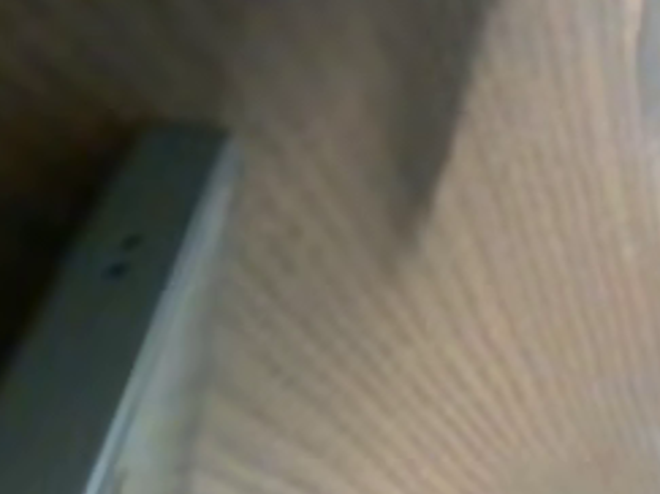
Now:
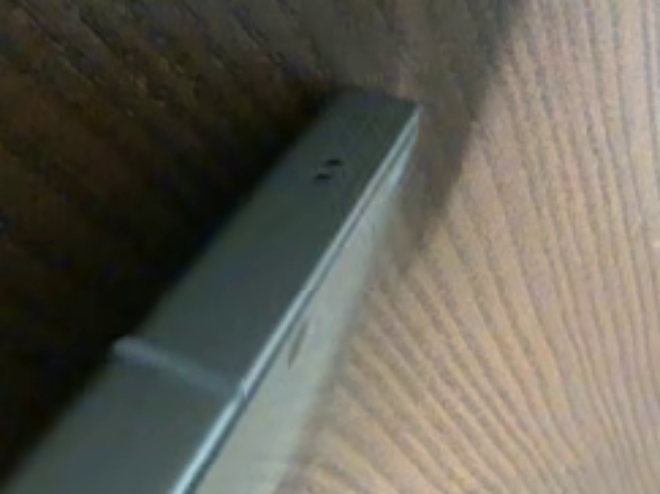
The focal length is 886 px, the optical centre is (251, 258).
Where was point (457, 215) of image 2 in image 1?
[423, 235]
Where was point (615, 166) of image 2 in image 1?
[580, 178]
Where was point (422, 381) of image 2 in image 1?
[393, 396]
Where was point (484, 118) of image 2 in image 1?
[445, 136]
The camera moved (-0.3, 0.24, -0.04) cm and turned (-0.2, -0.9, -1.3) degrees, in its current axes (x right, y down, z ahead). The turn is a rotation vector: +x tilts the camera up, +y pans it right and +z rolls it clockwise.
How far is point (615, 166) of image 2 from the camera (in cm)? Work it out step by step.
Same point in image 1: (580, 178)
Lens distortion: small
Corrected for the turn = (580, 178) rotated by (0.2, 0.9, 1.3) degrees = (598, 182)
Disparity in x = 598 - 615 = -17 px
Pixels from centre = 598 - 251 = 347 px
Depth = (focal length * move right - pixels from centre * move ahead) / disparity = (886 * (-0.3) - 347 * (-0.04)) / (-17) = (-265.8 - (-13.88)) / (-17) = -251.92 / (-17) = 14.8 cm
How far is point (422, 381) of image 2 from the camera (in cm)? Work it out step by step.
Same point in image 1: (393, 396)
Lens distortion: small
Corrected for the turn = (393, 396) rotated by (0.2, 0.9, 1.3) degrees = (404, 397)
Disparity in x = 404 - 422 = -18 px
Pixels from centre = 404 - 251 = 153 px
Depth = (focal length * move right - pixels from centre * move ahead) / disparity = (886 * (-0.3) - 153 * (-0.04)) / (-18) = (-265.8 - (-6.12)) / (-18) = -259.68 / (-18) = 14.4 cm
